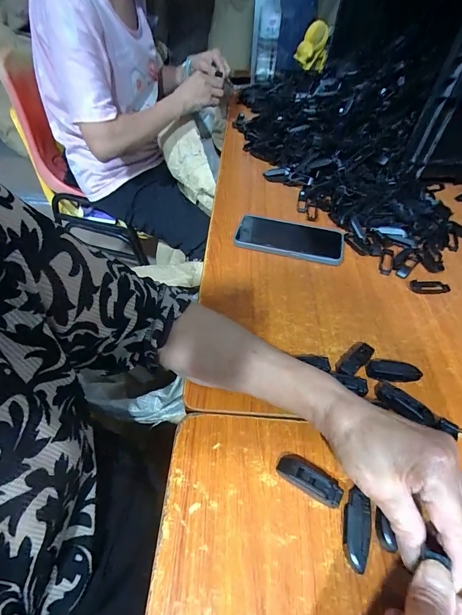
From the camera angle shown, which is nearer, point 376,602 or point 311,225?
point 376,602

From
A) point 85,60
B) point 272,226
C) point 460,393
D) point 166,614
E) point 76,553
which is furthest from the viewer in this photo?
point 85,60

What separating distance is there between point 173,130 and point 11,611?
82.1 cm

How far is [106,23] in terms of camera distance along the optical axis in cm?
59.9

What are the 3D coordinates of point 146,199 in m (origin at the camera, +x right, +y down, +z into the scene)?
(-0.217, -0.276, 0.823)

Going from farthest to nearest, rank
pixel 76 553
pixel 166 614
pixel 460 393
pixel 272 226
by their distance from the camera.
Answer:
pixel 272 226
pixel 460 393
pixel 76 553
pixel 166 614

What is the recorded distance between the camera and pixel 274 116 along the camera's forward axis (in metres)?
0.761

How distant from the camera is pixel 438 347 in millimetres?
391

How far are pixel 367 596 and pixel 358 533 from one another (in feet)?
0.130

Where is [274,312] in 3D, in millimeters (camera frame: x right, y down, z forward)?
(56, 7, 413)

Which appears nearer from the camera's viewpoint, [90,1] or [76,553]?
[76,553]

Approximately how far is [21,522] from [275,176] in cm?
61.2

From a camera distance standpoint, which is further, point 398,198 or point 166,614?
point 398,198

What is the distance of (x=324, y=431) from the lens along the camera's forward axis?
26.8 cm

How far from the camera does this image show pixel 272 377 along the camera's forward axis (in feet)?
0.942

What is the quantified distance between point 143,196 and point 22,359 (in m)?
0.680

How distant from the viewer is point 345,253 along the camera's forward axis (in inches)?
19.52

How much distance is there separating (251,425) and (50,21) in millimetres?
763

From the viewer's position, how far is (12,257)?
19.0 centimetres

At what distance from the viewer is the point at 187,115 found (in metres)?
0.736

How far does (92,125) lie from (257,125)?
361mm

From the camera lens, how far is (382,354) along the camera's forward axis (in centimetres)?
38.5

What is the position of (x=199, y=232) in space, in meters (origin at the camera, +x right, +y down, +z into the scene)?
(-0.079, -0.188, 0.805)
